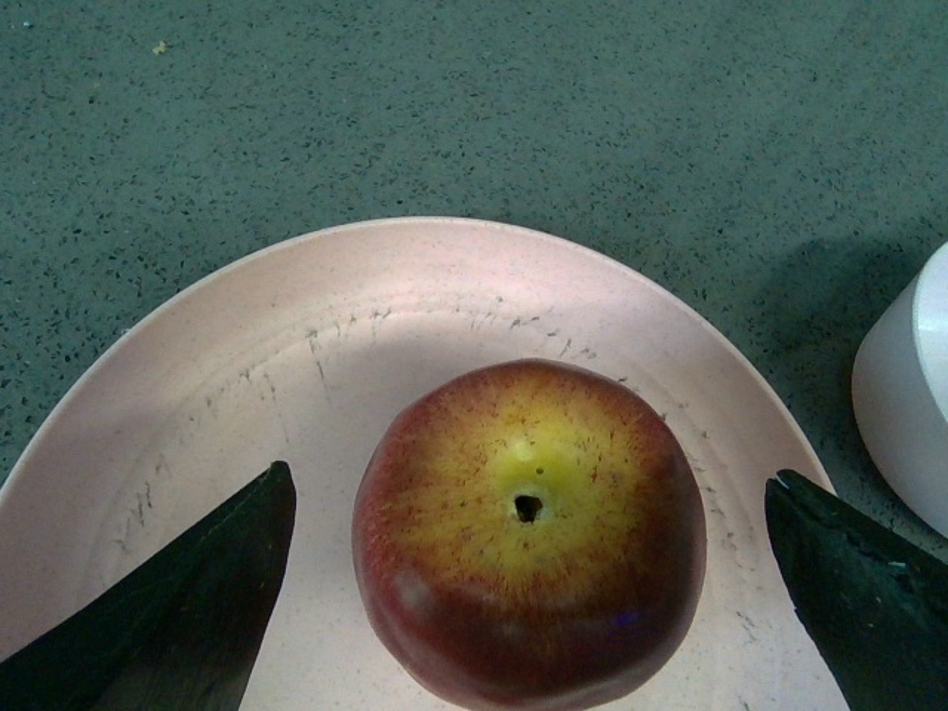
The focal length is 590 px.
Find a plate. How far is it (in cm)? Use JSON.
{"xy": [291, 354], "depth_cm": 18.8}
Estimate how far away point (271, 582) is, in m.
0.092
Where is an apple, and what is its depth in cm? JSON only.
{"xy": [531, 541], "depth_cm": 10.2}
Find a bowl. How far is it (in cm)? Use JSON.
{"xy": [899, 369], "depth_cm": 17.5}
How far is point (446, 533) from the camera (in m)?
0.103
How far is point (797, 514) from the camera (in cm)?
9.2
